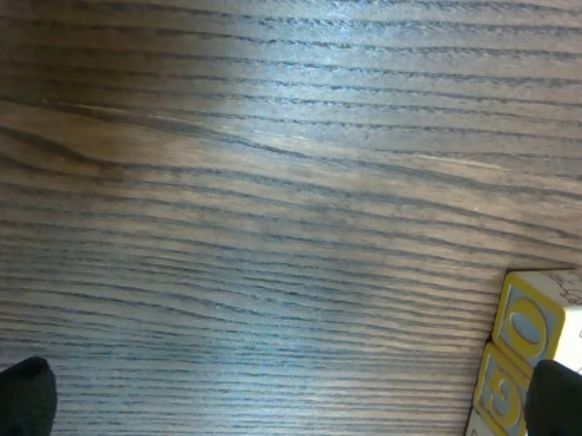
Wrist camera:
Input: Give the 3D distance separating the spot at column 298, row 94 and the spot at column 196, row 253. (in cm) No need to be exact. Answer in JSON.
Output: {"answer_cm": 6}
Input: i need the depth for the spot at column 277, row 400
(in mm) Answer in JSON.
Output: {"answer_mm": 163}
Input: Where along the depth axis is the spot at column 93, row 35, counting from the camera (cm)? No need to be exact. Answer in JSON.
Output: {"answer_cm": 12}
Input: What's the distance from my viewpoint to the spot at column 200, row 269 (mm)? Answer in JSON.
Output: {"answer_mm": 142}
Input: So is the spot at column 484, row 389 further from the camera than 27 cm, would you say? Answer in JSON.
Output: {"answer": false}
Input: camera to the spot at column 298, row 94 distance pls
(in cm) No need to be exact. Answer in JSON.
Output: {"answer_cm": 13}
